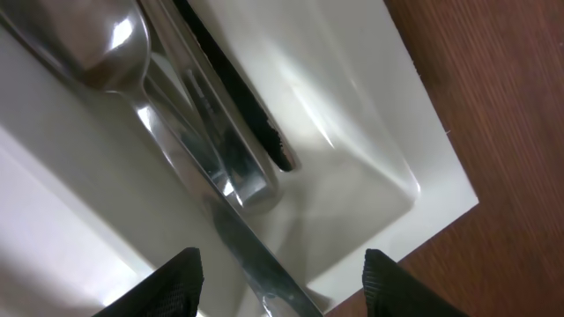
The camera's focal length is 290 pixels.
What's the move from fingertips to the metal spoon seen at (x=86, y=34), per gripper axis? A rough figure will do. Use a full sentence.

To touch the metal spoon seen at (x=86, y=34), the robot must shift its gripper 7 cm to the left, 7 cm up and 3 cm forward.

